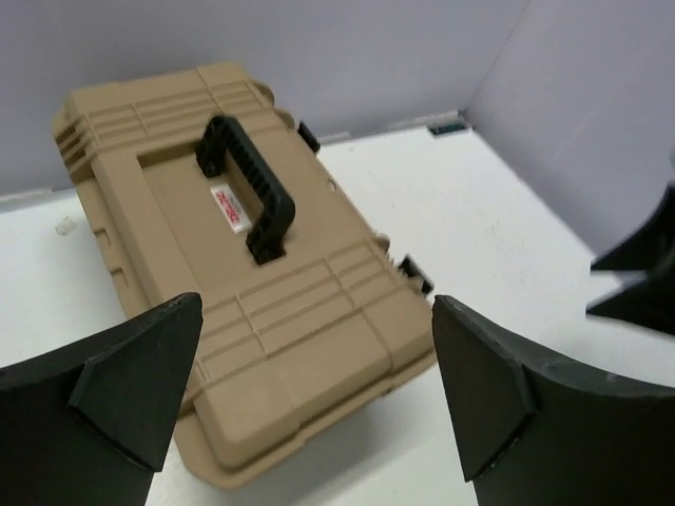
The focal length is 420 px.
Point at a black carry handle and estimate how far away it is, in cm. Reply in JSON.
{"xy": [224, 137], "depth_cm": 38.4}
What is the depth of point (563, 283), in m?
0.723
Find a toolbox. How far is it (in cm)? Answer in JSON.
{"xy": [209, 197], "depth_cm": 40.1}
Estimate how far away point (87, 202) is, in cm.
38.7
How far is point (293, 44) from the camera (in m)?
0.626
